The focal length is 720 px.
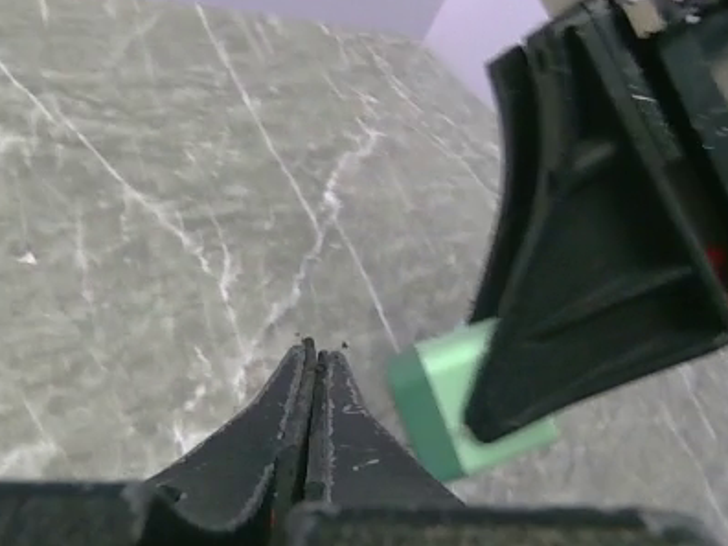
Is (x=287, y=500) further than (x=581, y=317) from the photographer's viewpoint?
No

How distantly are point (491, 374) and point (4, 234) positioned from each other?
0.27 m

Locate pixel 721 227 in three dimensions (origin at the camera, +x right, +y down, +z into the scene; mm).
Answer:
(98, -13, 199)

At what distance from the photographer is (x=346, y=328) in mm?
433

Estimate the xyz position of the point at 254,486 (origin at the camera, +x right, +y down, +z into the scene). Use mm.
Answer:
(-12, 23, 78)

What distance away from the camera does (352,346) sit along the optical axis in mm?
424

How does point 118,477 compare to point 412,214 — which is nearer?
point 118,477

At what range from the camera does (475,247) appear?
1.920 ft

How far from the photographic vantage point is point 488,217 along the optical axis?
2.090 feet

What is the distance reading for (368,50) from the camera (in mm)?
801

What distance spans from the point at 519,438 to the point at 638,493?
0.28 metres

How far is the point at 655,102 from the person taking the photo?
0.19 meters

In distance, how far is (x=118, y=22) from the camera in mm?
573

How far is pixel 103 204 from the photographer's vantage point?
1.347 feet

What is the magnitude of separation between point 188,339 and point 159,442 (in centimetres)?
6.6

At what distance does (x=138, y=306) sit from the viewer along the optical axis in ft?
1.21

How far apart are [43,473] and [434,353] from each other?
169 mm

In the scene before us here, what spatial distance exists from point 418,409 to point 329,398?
0.374ft

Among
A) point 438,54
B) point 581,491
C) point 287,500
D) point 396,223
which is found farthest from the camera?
point 438,54

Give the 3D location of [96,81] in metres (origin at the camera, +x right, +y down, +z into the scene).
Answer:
(-0.187, -0.133, 0.497)

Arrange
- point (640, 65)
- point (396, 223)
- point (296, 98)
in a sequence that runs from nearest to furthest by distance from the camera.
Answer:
point (640, 65) < point (396, 223) < point (296, 98)

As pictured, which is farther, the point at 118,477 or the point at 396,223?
the point at 396,223

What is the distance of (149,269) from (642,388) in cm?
37.7
